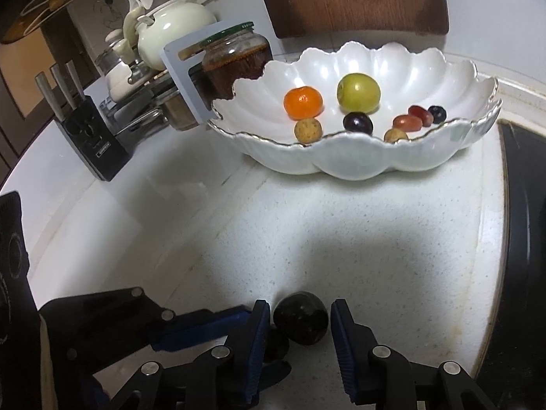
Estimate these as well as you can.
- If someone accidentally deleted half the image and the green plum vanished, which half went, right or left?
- Right.
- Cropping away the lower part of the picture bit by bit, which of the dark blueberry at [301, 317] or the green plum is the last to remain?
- The green plum.
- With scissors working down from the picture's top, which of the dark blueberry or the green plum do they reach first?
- The green plum.
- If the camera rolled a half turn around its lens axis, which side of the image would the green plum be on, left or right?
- Left.
